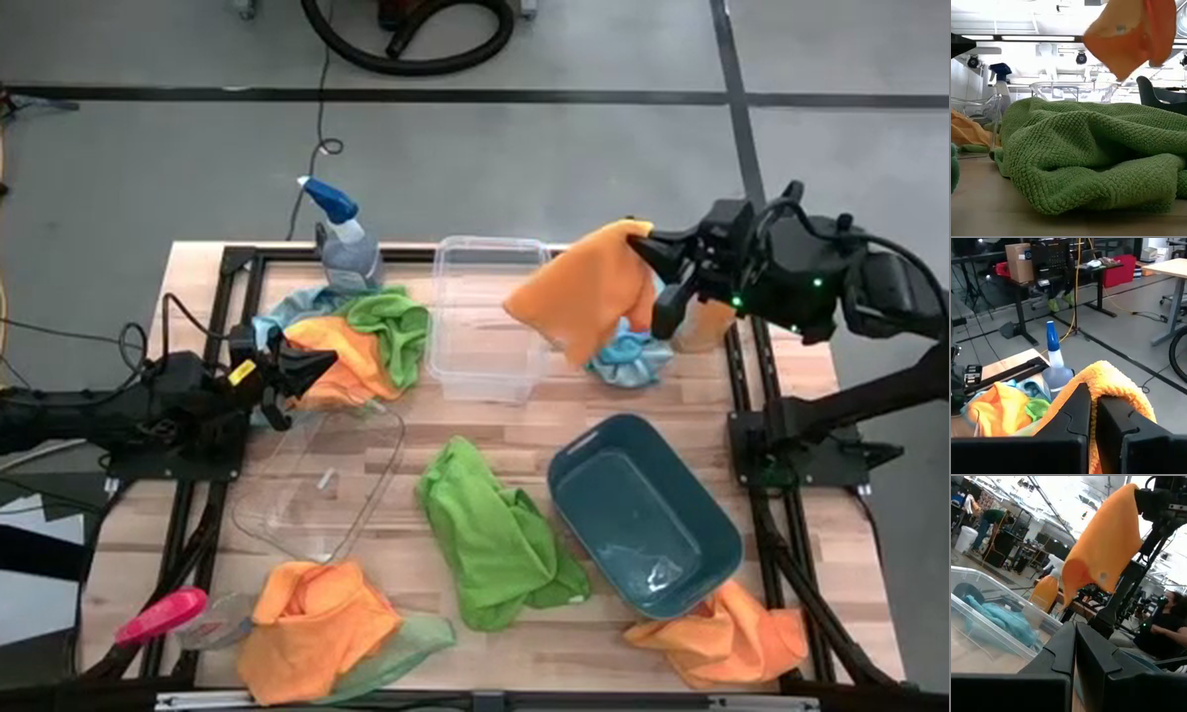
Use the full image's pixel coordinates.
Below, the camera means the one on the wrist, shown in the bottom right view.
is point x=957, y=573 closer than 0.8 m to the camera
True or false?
True
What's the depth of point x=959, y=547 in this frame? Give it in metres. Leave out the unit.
5.002
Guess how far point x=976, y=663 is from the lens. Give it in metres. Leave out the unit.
0.292
